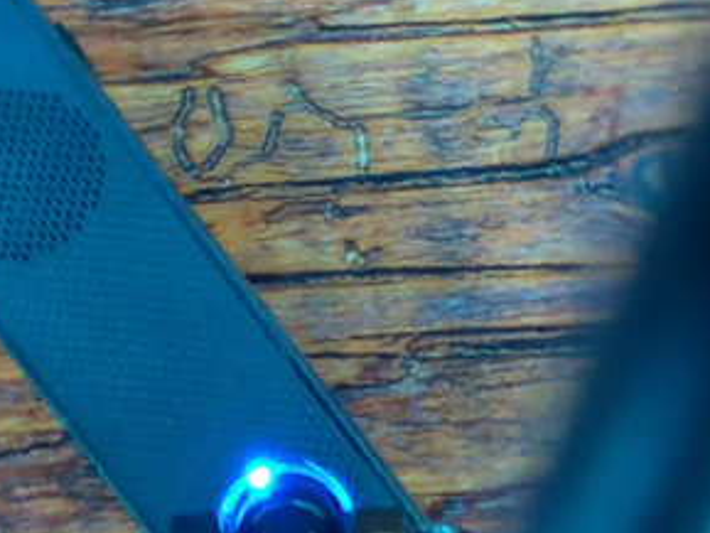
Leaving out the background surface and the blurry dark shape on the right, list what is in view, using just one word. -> device
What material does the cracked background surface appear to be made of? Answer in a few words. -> weathered wood
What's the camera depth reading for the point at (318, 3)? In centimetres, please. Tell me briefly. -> Somewhere near 33.3 centimetres.
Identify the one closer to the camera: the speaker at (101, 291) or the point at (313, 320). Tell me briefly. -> The speaker at (101, 291).
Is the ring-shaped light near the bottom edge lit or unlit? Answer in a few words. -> lit, glowing blue
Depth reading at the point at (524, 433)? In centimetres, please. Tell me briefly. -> Roughly 34.3 centimetres.
